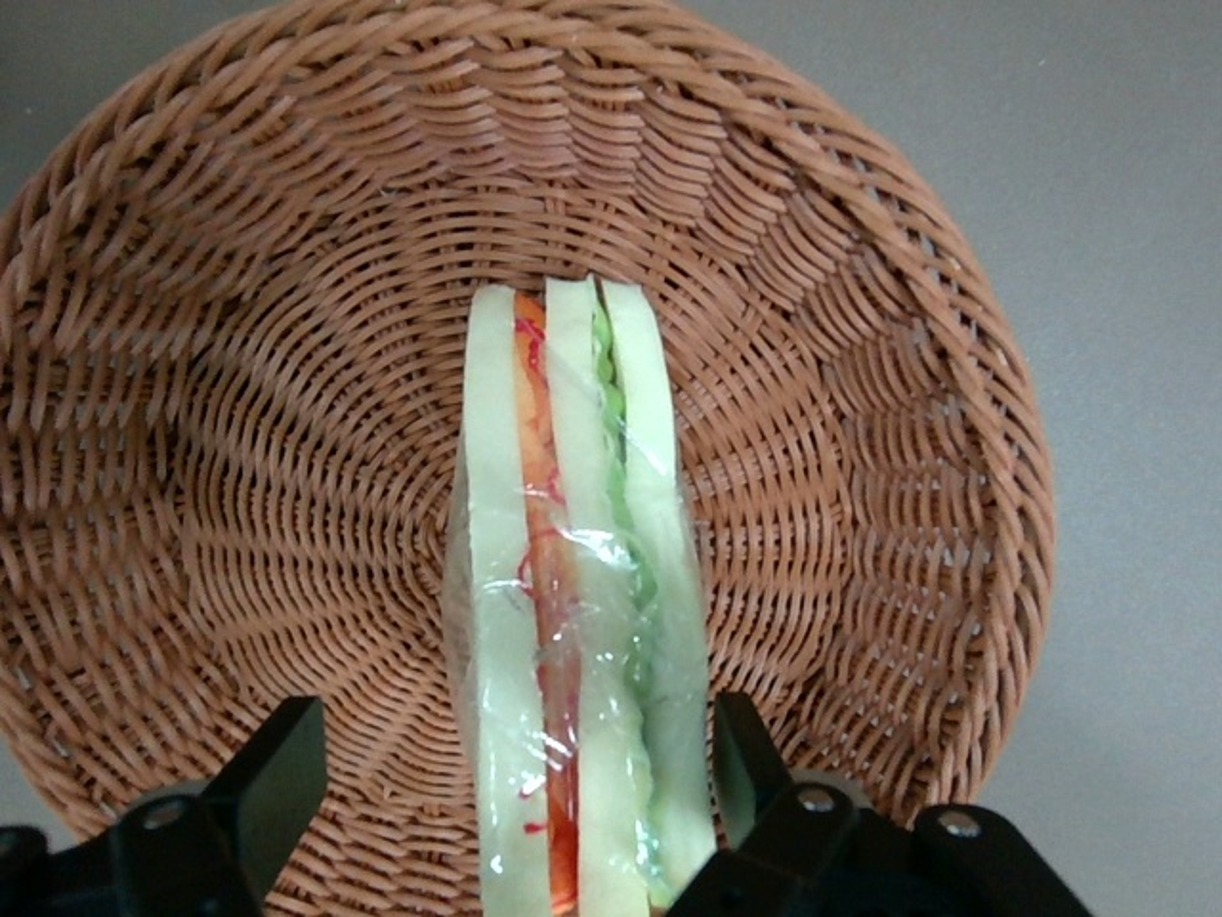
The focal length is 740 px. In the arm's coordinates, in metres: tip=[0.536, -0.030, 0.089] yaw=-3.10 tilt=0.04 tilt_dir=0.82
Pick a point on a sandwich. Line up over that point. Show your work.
Sandwich: at (575, 575)
Where the gripper would land: (561, 705)
Offset right in the picture ≈ 0.004 m
Offset up in the picture ≈ 0.032 m
Picture right, in the arm's axes = (cos(yaw), sin(yaw)) = (cos(-3.10), sin(-3.10)) = (-0.999, -0.042)
Picture up, in the arm's axes = (-sin(yaw), cos(yaw)) = (0.042, -0.999)
Move = offset right × picture right + offset up × picture up = 0.004 × (-0.999, -0.042) + 0.032 × (0.042, -0.999) = (-0.003, -0.032) m
New position = tip + move = (0.536, -0.030) + (-0.003, -0.032) = (0.533, -0.062) m
Length of the move = √((-0.003)² + (-0.032)²) = 0.032 m
Lined up before moving (within 0.02 m)? 0.032 ≥ 0.02, so no
